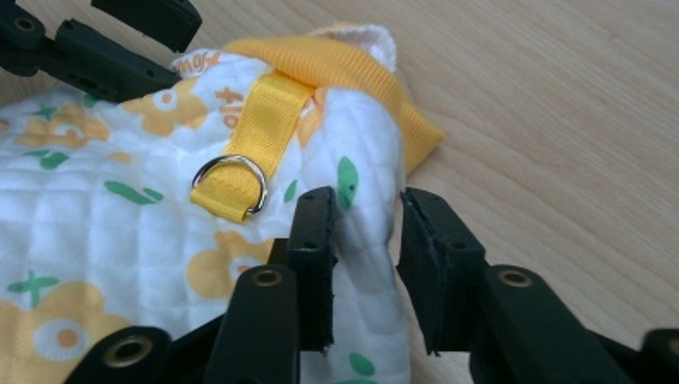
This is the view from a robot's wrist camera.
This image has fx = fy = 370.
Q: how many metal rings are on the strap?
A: there's just one metal ring on it.
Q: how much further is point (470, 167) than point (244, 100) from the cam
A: Point (470, 167) is 0.031 m farther back.
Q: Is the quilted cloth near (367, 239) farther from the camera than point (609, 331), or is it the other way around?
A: Point (609, 331) is farther.
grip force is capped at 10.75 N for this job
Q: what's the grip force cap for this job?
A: 10.75 N
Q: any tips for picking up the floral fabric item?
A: pinch a fold of the cloth gently and lift slowly so it doesn't slip or snag.
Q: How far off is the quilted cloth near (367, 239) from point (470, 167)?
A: The distance is about 0.088 m.
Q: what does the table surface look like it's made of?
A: it looks like light wood or a wood-grain laminate.
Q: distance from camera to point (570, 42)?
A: 0.179 m from the camera.
